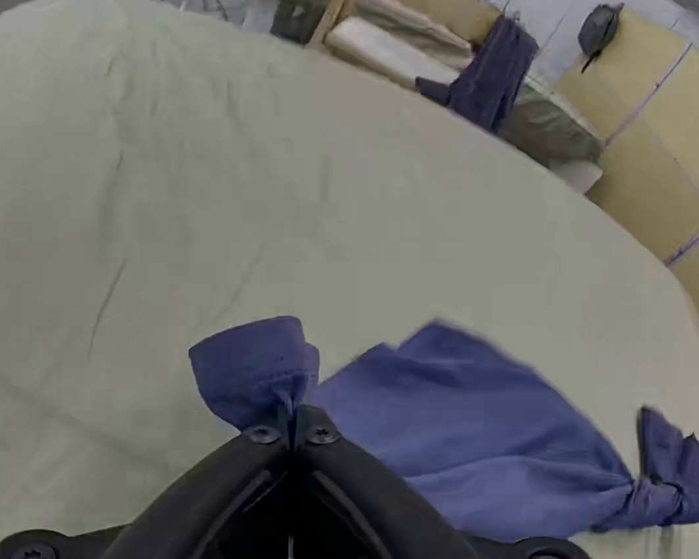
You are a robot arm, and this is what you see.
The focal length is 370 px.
Operator: What depth would a depth sensor at the camera report for pixel (452, 359)?
Robot: 0.309 meters.
Operator: What depth would a depth sensor at the camera report for pixel (43, 327)?
Robot: 0.185 meters.
Operator: What depth would a depth sensor at the camera report for pixel (581, 318)?
Robot: 0.475 meters.
Operator: What depth would a depth sensor at the camera report for pixel (549, 422)?
Robot: 0.289 meters.
Operator: What depth would a depth sensor at the camera report for pixel (211, 319)?
Robot: 0.247 meters.
Operator: What depth would a depth sensor at the camera report for pixel (573, 125)?
Robot: 1.609 meters.
Operator: Find out if pixel (479, 229) is farther than 0.2 meters from the camera
Answer yes or no.
Robot: Yes.
